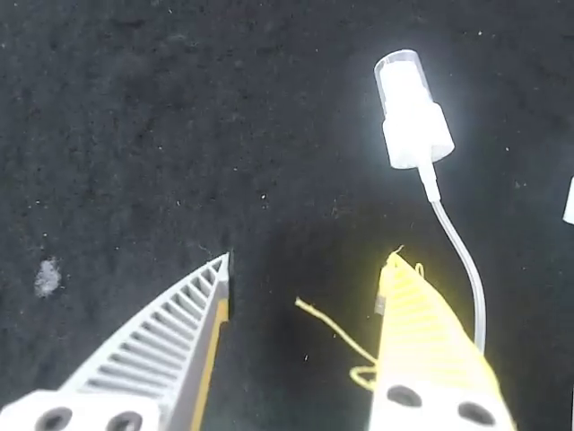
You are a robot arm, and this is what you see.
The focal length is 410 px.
the spot at pixel (x=348, y=366) distance from viewpoint: 0.145 m
the spot at pixel (x=204, y=270) to the spot at pixel (x=341, y=118) straight line: 0.087 m
the spot at pixel (x=405, y=223) depth: 0.157 m
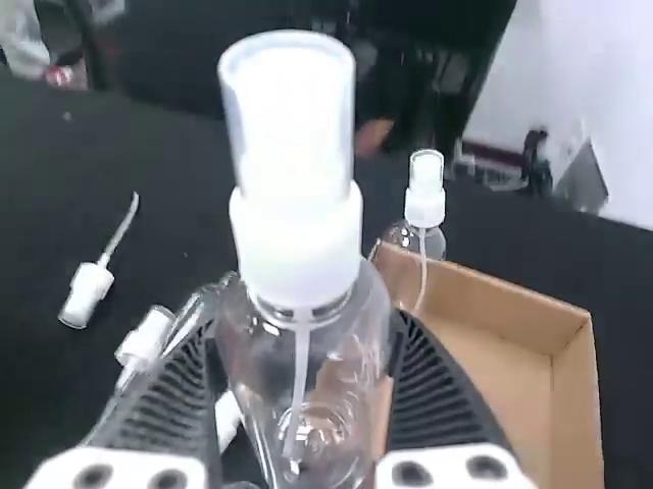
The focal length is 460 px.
the spot at pixel (x=521, y=369) distance from viewpoint: 0.318 m
the spot at pixel (x=286, y=388) to the spot at pixel (x=55, y=253) straight line: 0.296 m
the spot at pixel (x=261, y=188) depth: 0.074 m
